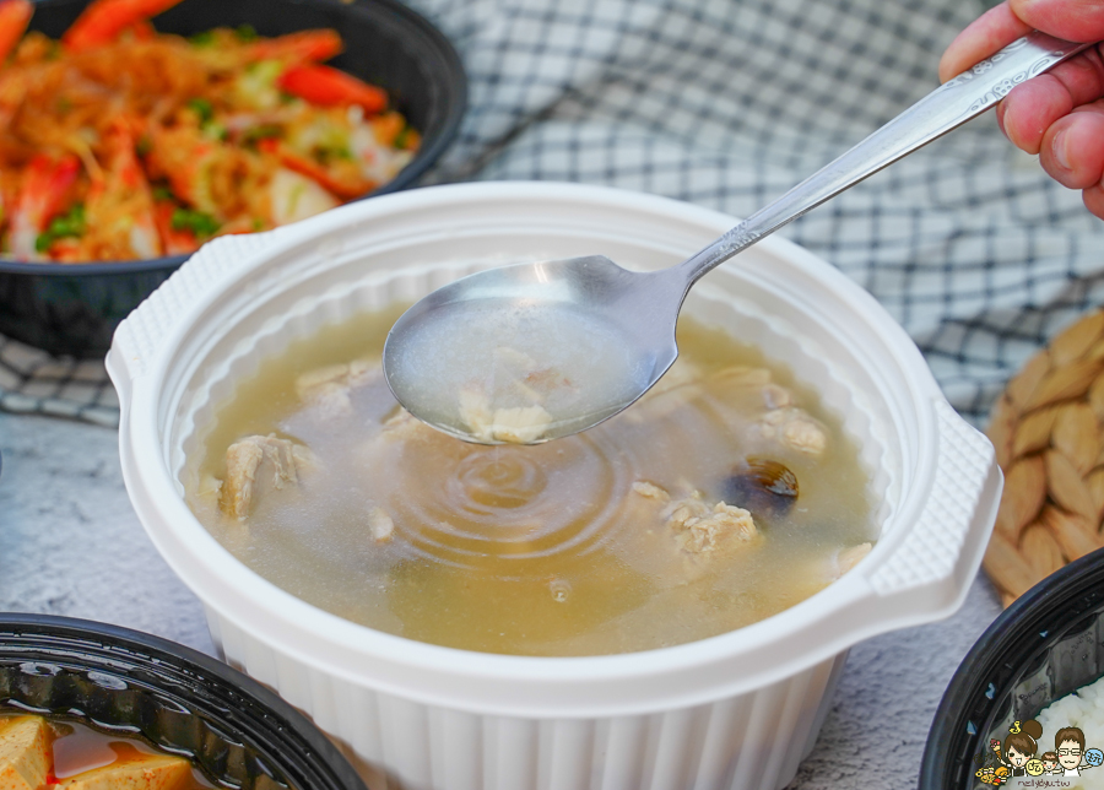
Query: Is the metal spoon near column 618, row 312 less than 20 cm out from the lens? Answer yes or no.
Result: No.
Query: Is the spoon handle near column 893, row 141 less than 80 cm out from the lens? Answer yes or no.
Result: Yes.
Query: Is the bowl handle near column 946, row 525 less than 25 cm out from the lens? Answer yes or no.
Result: No.
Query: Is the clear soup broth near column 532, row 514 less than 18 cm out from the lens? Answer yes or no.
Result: No.
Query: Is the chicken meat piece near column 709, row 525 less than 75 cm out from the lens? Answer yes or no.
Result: Yes.
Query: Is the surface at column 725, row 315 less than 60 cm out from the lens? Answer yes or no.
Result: Yes.
